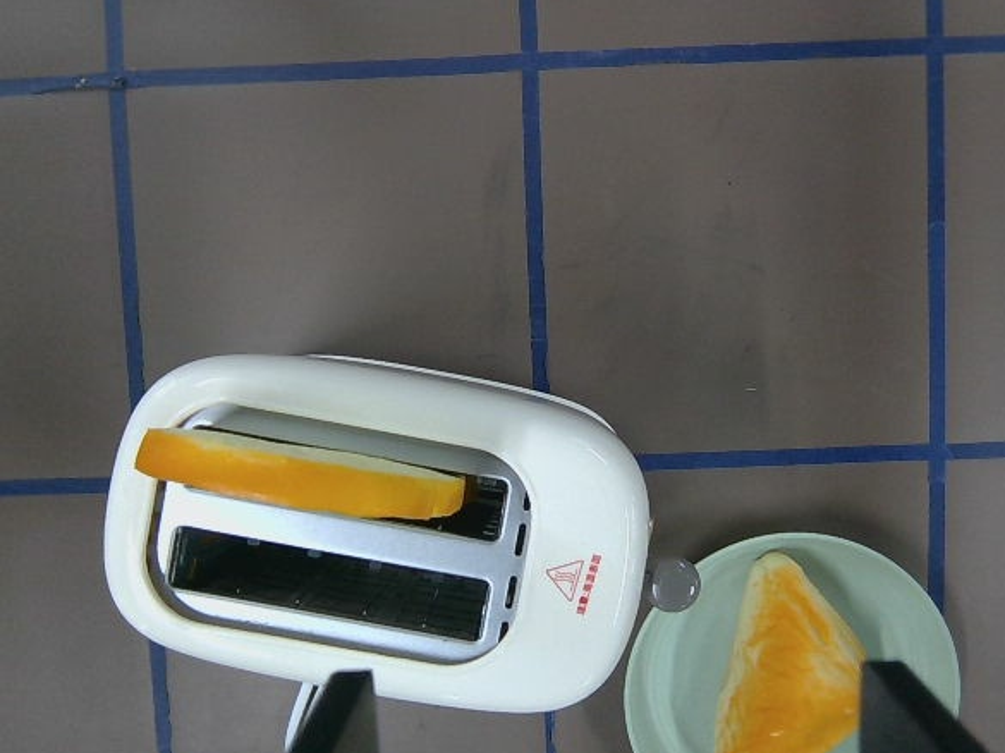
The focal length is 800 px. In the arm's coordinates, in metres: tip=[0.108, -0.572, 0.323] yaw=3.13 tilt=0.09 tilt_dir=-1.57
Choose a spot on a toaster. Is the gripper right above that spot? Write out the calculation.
Toaster: pixel (499, 607)
Spot straight below the gripper: (585, 529)
Gap right in the image ≈ -0.036 m
Gap up in the image ≈ -0.031 m
Image right, in the arm's axes = (cos(yaw), sin(yaw)) = (cos(3.13), sin(3.13)) = (-1.000, 0.012)
Image up, in the arm's axes = (-sin(yaw), cos(yaw)) = (-0.012, -1.000)
Move = gap right × image right + gap up × image up = -0.036 × (-1.000, 0.012) + (-0.031) × (-0.012, -1.000) = (0.036, 0.031) m
New position = tip + move = (0.108, -0.572) + (0.036, 0.031) = (0.144, -0.541) m
Length of the move = √(0.036² + 0.031²) = 0.048 m
Lined up (within 0.02 m)? 0.048 ≥ 0.02, so no
